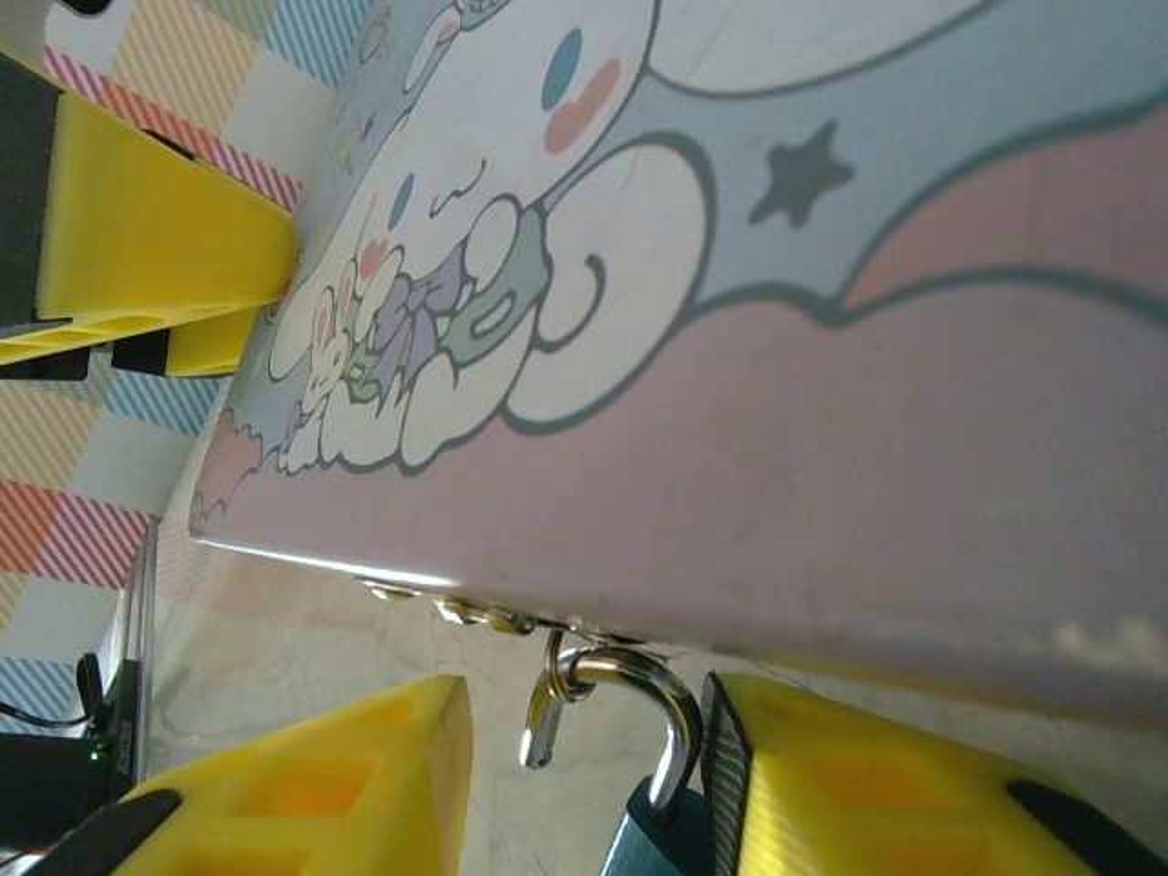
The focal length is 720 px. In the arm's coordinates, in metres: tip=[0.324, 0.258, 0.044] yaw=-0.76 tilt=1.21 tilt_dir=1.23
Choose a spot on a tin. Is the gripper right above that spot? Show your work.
Tin: at (876, 365)
Where the gripper would land: (586, 710)
Gap right in the picture ≈ 0.061 m
Gap up in the picture ≈ 0.001 m
Picture right, in the arm's axes = (cos(yaw), sin(yaw)) = (cos(-0.76), sin(-0.76)) = (0.725, -0.689)
Picture up, in the arm's axes = (-sin(yaw), cos(yaw)) = (0.689, 0.725)
Move = gap right * picture right + gap up * picture up = 0.061 * (0.725, -0.689) + 0.001 * (0.689, 0.725) = (0.045, -0.041) m
New position = tip + move = (0.324, 0.258) + (0.045, -0.041) = (0.369, 0.217) m
Length of the move = sqrt(0.045^2 + (-0.041)^2) = 0.061 m
Lined up (within 0.02 m)? 0.061 >= 0.02, so no
